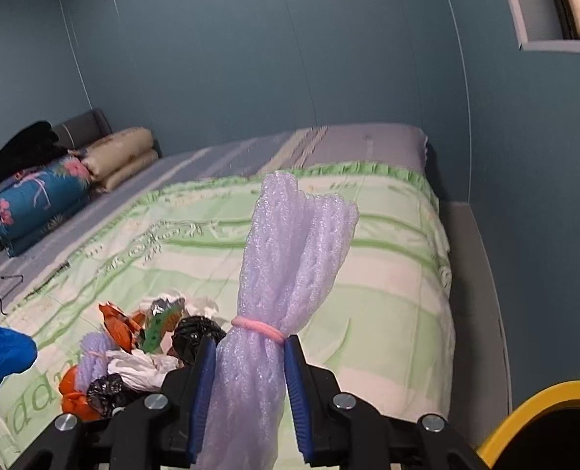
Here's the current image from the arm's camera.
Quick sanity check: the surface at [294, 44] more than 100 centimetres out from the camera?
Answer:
Yes
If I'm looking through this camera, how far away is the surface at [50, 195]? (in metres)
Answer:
Its depth is about 1.194 metres.
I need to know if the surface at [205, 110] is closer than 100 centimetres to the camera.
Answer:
No
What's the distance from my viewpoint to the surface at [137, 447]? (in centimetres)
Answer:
It's about 4.9 centimetres away.
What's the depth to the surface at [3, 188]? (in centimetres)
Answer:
It's 101.3 centimetres away.
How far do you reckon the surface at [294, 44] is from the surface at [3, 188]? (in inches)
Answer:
Looks like 68.5 inches.
